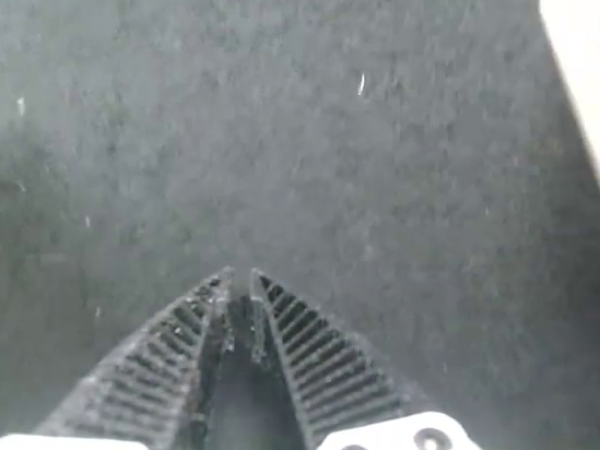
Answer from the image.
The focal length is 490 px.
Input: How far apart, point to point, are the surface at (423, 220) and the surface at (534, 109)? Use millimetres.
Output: 50 millimetres
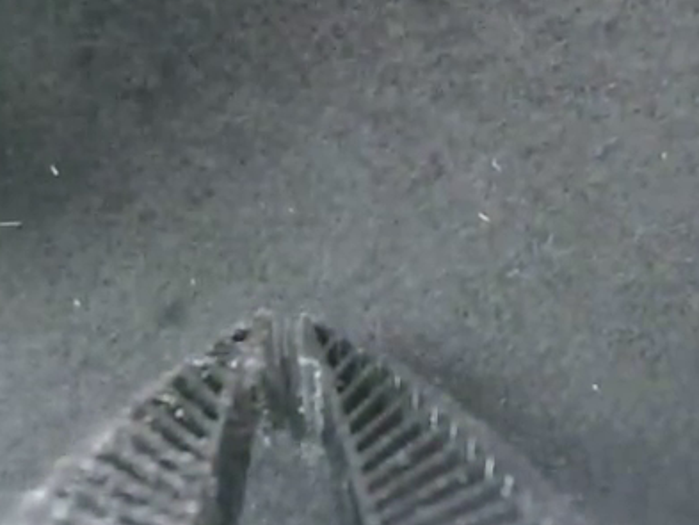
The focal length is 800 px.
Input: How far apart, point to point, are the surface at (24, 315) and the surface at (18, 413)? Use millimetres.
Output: 17 millimetres
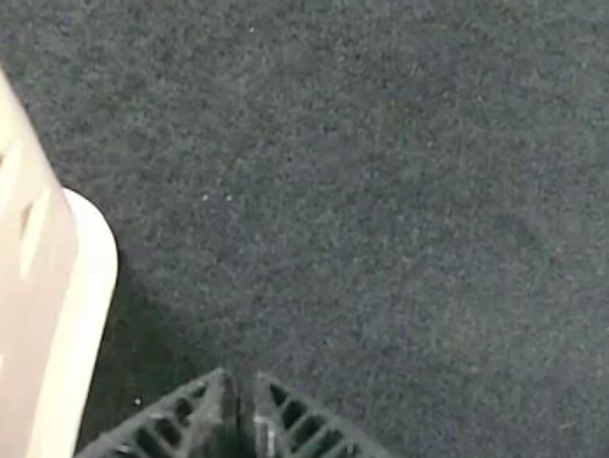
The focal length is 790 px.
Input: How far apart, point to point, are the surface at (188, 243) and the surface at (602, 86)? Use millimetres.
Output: 104 millimetres
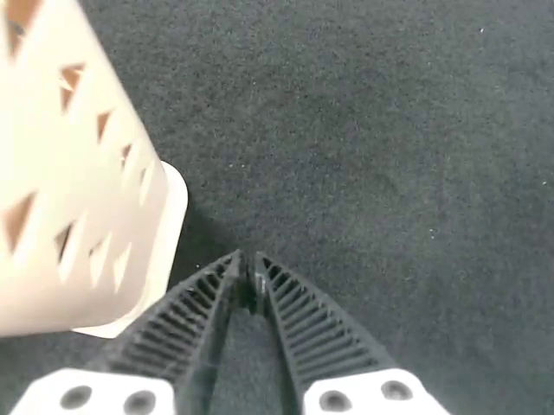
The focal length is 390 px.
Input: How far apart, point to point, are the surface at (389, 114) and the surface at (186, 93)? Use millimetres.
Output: 95 millimetres
